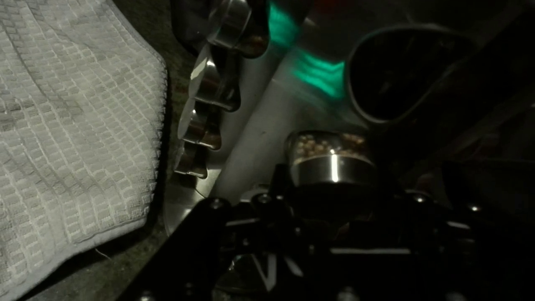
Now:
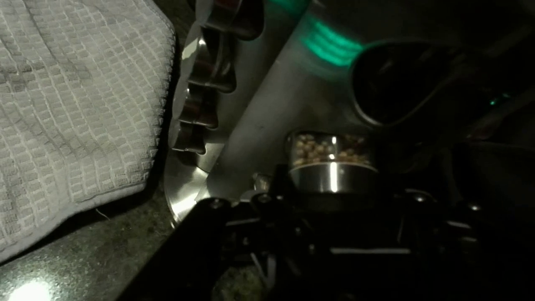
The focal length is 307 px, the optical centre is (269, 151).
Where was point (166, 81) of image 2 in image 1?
[161, 114]
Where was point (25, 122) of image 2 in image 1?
[15, 162]
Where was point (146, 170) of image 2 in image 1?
[146, 205]
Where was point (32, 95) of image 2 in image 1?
[22, 133]
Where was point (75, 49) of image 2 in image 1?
[65, 85]
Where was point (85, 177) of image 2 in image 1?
[82, 216]
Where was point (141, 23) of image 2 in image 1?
[132, 58]
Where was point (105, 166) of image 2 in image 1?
[104, 202]
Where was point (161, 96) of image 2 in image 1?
[158, 129]
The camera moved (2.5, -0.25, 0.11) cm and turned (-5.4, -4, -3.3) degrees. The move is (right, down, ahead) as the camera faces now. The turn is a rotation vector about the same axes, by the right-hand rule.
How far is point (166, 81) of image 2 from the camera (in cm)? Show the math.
In image 1: (161, 114)
Lens distortion: small
Corrected for the turn = (161, 114) rotated by (5.4, 4, 3.3) degrees = (186, 80)
Shift in x = 186 - 166 = 20 px
Pixels from centre = 186 - 269 = -83 px
Depth = (focal length * move right - pixels from centre * move ahead) / shift = (307 * 2.5 - (-83) * 0.11) / 20 = (767.5 - (-9.13)) / 20 = 776.63 / 20 = 38.8 cm
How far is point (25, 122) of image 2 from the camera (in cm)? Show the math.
In image 1: (15, 162)
Lens distortion: small
Corrected for the turn = (15, 162) rotated by (5.4, 4, 3.3) degrees = (49, 120)
Shift in x = 49 - 25 = 24 px
Pixels from centre = 49 - 269 = -220 px
Depth = (focal length * move right - pixels from centre * move ahead) / shift = (307 * 2.5 - (-220) * 0.11) / 24 = (767.5 - (-24.2)) / 24 = 791.7 / 24 = 33.0 cm
